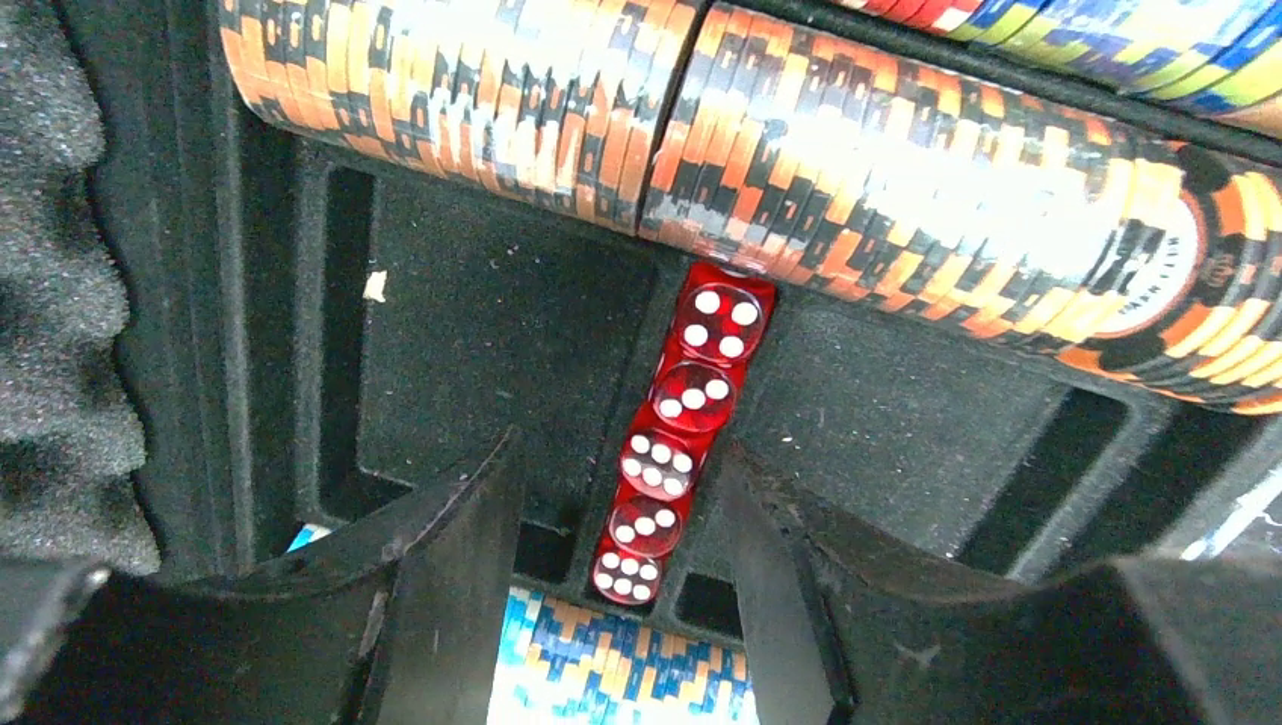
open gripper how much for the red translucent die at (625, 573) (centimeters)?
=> 1.7 cm
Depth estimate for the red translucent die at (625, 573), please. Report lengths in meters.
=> 0.164 m
